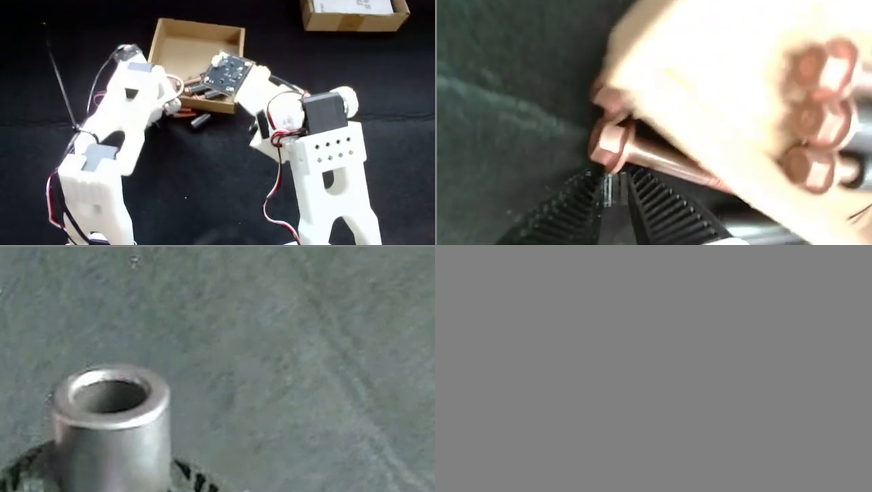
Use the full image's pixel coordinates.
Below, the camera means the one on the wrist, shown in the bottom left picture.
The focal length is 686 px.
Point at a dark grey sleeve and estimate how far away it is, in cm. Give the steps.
Pixel: (111, 463)
Opposite edges: (57, 483), (171, 477)
Apparent size = sqrt((171 - 57)**2 + (483 - 477)**2) = 114 px
Physical size ~ 2.0 cm
Distance = focal length * physical size / apparent size = 686 * 2.0 / 114 = 12.0 cm
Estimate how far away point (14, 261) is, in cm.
27.1
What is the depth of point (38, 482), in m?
0.121
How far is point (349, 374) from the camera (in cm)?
32.1
